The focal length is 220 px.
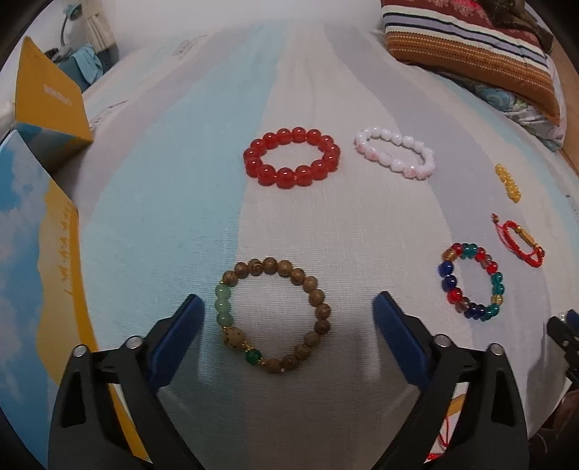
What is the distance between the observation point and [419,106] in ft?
0.832

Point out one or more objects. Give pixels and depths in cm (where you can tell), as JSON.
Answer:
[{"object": "plain white wall", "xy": [152, 18]}, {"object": "teal desk lamp", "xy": [72, 14]}, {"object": "striped bedsheet", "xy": [325, 72], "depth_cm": 31.7}]

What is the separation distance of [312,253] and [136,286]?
0.372ft

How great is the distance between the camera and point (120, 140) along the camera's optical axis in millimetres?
213

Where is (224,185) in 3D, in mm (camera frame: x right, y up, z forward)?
(-46, 38, 156)

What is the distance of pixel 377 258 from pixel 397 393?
0.265 ft

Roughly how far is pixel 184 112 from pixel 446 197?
1.015 ft

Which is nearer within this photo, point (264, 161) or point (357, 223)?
point (357, 223)

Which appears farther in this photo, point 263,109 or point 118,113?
point 118,113

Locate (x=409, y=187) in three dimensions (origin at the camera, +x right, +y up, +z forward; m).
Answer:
(0.097, 0.040, 0.155)

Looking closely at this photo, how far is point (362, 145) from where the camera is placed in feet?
0.561

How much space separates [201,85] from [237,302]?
0.373 m

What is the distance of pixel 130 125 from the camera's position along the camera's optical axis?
0.235 metres

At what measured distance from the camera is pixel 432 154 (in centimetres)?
16.7

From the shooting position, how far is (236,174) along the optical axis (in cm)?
16.2

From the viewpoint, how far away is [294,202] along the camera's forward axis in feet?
0.483

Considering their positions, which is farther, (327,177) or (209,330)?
(327,177)

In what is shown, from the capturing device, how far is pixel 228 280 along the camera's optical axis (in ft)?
0.381
